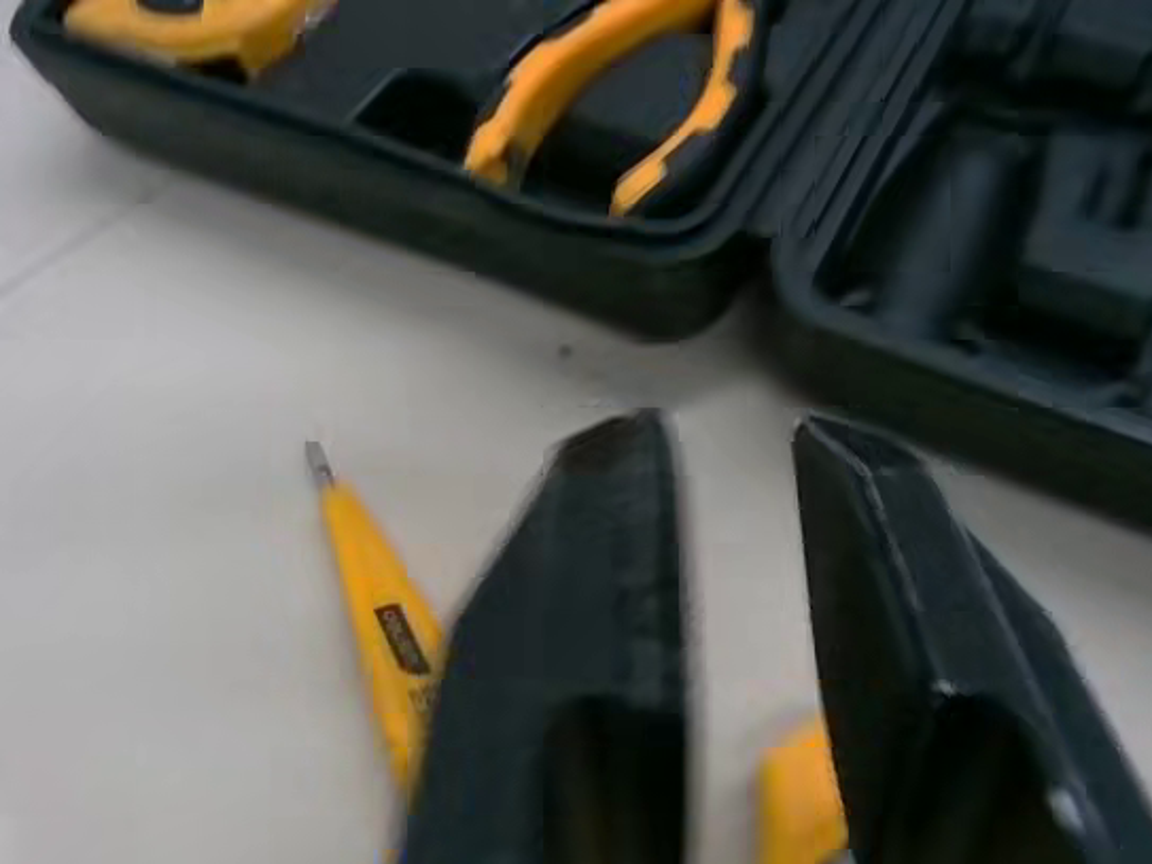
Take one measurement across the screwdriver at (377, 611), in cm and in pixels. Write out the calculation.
Real size ~ 1.4 cm
Edge pixels: (351, 619), (425, 599)
Size in the image = sqrt((425 - 351)**2 + (619 - 599)**2) = 77 px
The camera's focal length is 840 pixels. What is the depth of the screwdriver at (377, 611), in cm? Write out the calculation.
Distance = focal length * real size / size in the image = 840 * 1.4 / 77 = 15.3 cm
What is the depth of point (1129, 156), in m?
0.197
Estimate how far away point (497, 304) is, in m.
0.202
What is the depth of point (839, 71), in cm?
20.2
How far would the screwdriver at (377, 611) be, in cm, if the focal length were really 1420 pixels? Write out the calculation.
Distance = focal length * real size / size in the image = 1420 * 1.4 / 77 = 25.8 cm
